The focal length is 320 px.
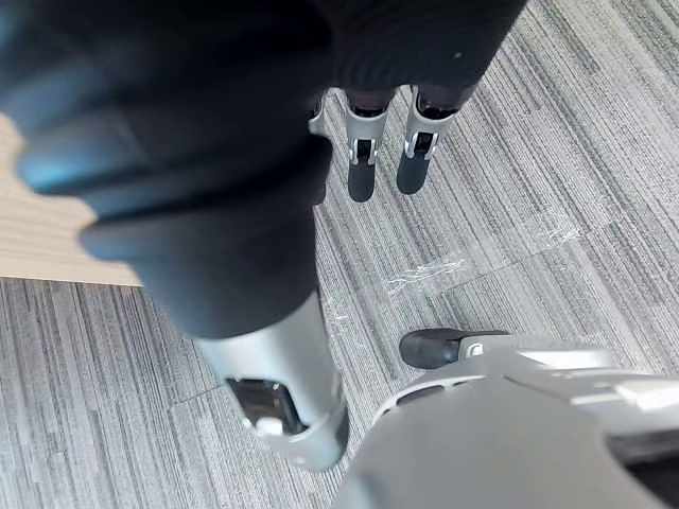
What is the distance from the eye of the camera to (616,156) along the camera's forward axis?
0.499 metres

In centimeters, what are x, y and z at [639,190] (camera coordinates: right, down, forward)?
(47.5, -12.0, 48.6)

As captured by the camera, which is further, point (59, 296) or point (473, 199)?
point (59, 296)

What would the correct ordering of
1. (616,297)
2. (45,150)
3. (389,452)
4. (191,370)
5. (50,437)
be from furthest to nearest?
(50,437) > (191,370) > (616,297) > (389,452) > (45,150)

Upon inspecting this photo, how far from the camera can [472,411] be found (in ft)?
0.508

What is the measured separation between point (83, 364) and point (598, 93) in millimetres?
1231

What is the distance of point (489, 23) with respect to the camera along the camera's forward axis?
6.9 cm

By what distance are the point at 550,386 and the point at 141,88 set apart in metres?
0.196

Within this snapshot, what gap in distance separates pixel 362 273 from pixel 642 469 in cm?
50.9

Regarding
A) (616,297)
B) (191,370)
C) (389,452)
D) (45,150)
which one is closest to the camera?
(45,150)

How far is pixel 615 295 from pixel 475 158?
30.5cm

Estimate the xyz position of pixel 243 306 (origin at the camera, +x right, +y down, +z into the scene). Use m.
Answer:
(-0.017, 0.007, 0.061)

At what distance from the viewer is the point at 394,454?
151mm

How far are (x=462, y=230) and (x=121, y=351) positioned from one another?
81.6 centimetres

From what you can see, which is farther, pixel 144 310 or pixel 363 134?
pixel 144 310

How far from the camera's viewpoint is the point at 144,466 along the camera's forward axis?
0.721 metres

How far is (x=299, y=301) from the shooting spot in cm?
6.4

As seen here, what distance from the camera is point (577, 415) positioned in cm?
12.8

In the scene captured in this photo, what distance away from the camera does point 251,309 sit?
6.2cm

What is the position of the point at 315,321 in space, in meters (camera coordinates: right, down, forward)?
(-0.003, 0.013, 0.074)

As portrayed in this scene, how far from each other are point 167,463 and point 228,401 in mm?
213

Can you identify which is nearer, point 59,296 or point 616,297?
point 616,297

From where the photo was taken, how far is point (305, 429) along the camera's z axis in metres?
0.097
